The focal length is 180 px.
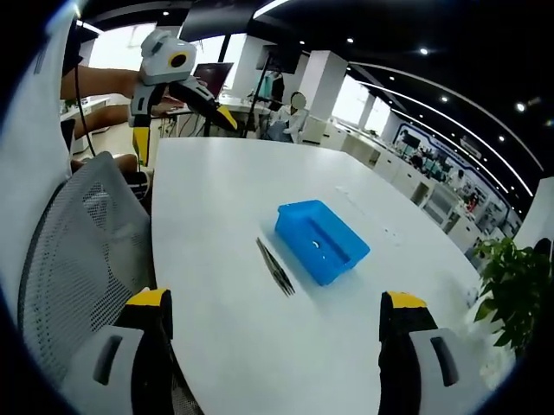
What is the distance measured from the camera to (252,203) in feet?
1.384

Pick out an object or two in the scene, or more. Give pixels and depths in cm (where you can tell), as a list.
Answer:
- tweezers [274,267]: 29.7 cm
- mesh chair [78,260]
- container [323,240]: 38.3 cm

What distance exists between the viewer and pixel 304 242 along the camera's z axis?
0.307 metres

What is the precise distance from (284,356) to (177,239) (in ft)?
0.813

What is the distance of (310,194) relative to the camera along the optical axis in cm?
54.3

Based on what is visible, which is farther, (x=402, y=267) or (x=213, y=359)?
(x=402, y=267)

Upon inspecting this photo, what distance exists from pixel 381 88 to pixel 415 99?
46.71 inches

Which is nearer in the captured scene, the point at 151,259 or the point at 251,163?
the point at 151,259

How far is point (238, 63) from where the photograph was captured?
3066 mm

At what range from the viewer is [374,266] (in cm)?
36.1

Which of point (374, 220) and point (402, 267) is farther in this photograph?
point (374, 220)

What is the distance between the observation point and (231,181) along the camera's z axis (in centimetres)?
47.1

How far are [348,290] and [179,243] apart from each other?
0.309 meters

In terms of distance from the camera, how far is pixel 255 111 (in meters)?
2.162

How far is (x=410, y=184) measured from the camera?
2.114 meters

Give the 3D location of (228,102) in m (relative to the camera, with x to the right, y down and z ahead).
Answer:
(-0.698, -1.509, 2.145)

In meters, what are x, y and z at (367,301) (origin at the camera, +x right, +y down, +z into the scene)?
(0.165, 0.167, 0.280)

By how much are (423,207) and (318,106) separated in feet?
10.828
